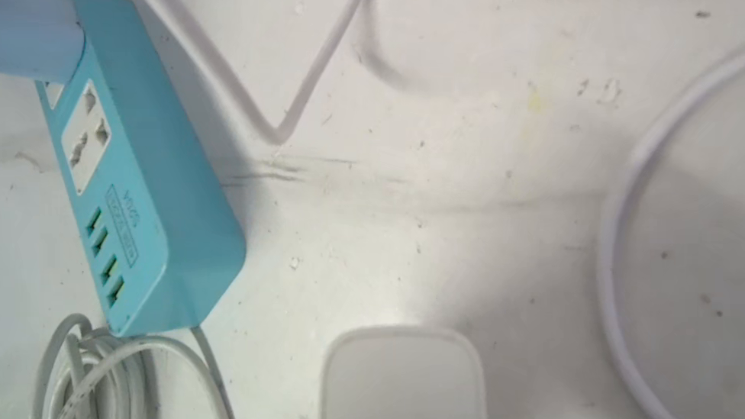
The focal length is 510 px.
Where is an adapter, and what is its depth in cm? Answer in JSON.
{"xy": [153, 215], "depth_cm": 17.9}
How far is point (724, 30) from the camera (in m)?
0.108
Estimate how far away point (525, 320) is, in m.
0.129
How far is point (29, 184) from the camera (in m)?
0.323
